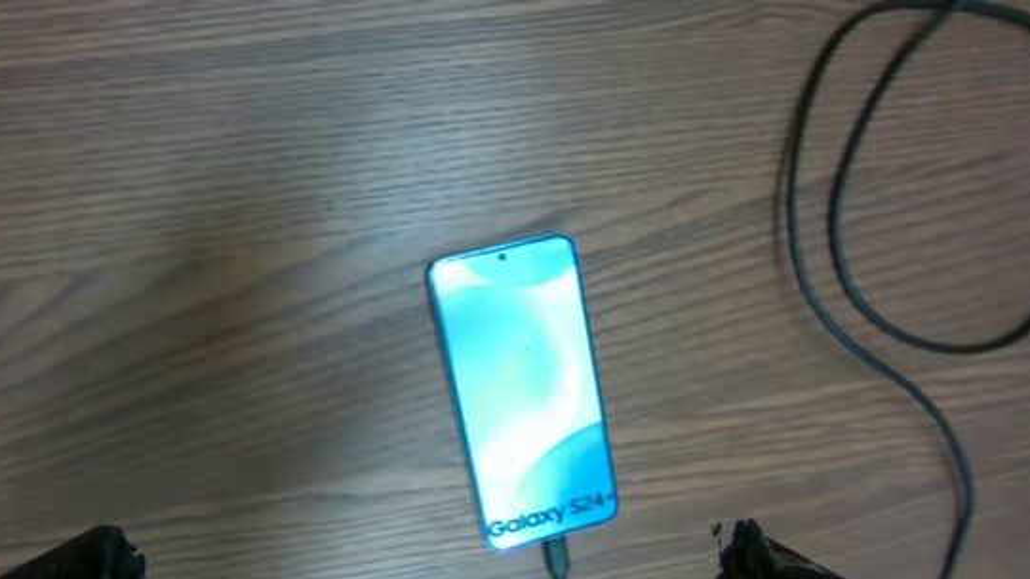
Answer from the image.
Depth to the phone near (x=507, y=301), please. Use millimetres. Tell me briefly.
Looking through the camera, the phone near (x=507, y=301) is about 307mm away.

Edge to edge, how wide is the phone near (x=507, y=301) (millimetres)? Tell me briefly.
The physical width of the phone near (x=507, y=301) comes out to 74mm.

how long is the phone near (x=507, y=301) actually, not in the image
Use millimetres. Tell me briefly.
The real-world length of the phone near (x=507, y=301) comes to approximately 158mm.

